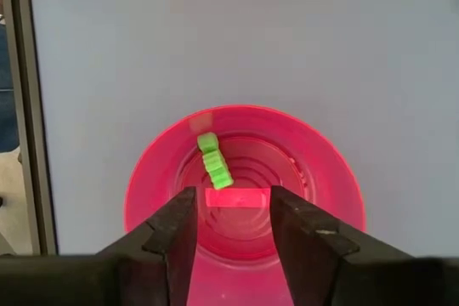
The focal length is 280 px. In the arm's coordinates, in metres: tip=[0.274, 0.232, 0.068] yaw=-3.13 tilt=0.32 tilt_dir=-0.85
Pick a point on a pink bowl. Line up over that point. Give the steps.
Pink bowl: at (277, 153)
Where the gripper would land: (249, 169)
Error right in the image ~ 0.017 m
Error up in the image ~ 0.010 m
Image right, in the arm's axes = (cos(yaw), sin(yaw)) = (cos(-3.13), sin(-3.13)) = (-1.000, -0.012)
Image up, in the arm's axes = (-sin(yaw), cos(yaw)) = (0.012, -1.000)
Move = error right * image right + error up * image up = 0.017 * (-1.000, -0.012) + 0.010 * (0.012, -1.000) = (-0.017, -0.010) m
Target = tip + move = (0.274, 0.232) + (-0.017, -0.010) = (0.257, 0.222) m
Distance to move = sqrt((-0.017)**2 + (-0.010)**2) = 0.01972 m
Lined up to begin with (within 0.02 m)? 0.01972 < 0.02, so yes
